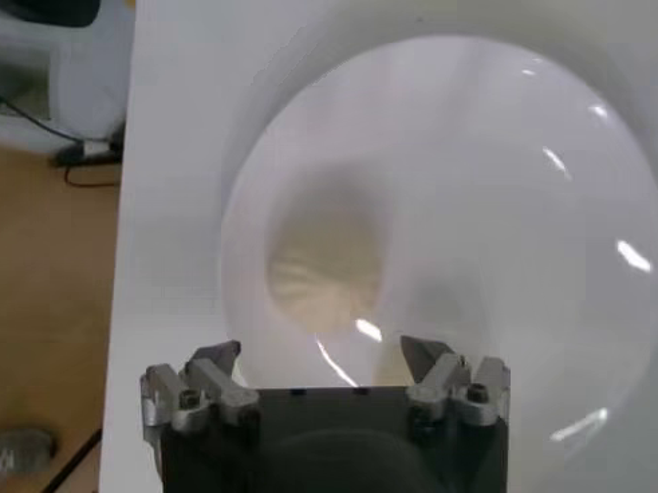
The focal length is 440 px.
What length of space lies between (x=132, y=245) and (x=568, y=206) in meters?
0.321

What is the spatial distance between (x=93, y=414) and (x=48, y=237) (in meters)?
0.454

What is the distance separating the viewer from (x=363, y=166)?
31.9cm

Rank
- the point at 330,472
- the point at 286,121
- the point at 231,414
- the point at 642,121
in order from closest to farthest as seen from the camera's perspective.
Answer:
the point at 330,472
the point at 231,414
the point at 286,121
the point at 642,121

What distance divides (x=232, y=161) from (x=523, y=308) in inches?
9.54

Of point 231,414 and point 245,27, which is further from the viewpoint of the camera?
point 245,27

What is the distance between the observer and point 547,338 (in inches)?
13.31

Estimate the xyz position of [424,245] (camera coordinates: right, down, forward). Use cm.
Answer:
(7.0, 0.0, 32.9)

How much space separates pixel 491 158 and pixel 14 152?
1.110 meters

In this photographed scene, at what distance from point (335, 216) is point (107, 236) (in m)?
0.897

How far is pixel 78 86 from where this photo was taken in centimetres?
78.7

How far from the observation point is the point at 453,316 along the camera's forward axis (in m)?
0.334

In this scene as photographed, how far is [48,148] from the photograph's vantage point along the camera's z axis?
33.30 inches

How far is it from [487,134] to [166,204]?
0.236 metres

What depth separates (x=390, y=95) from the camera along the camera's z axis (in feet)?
1.013

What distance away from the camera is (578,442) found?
0.333 m

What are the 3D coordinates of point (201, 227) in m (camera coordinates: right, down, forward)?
(-0.093, -0.014, 0.318)

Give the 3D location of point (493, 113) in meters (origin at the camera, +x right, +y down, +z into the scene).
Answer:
(0.116, -0.094, 0.319)

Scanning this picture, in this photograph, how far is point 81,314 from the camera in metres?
1.051

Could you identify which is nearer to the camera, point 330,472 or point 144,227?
point 330,472

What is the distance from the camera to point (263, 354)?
1.013 ft

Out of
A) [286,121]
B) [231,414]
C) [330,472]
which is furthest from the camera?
[286,121]
